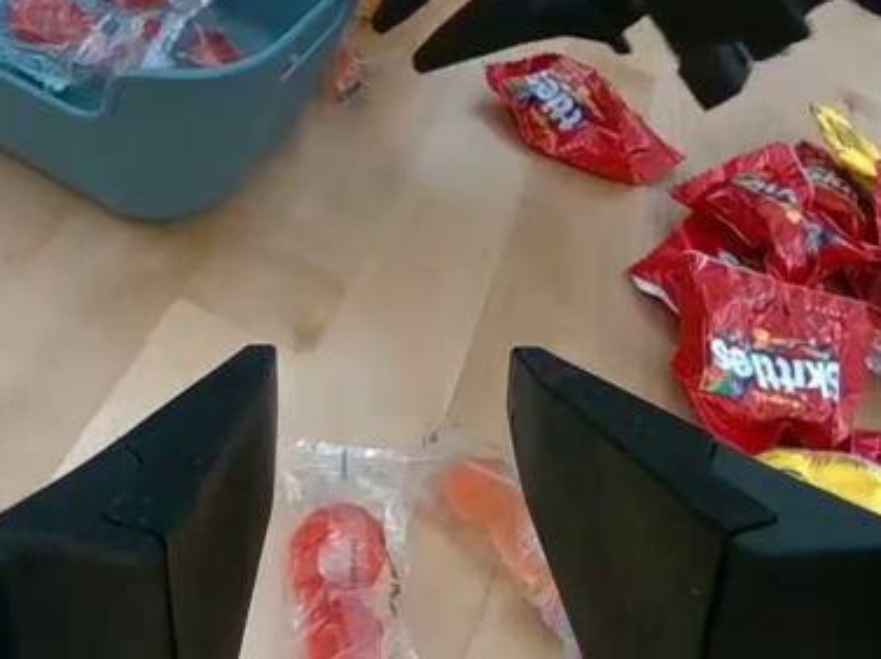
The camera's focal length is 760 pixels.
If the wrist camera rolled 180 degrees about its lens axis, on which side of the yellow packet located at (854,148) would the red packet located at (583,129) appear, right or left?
right
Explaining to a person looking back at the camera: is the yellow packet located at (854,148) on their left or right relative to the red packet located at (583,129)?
left
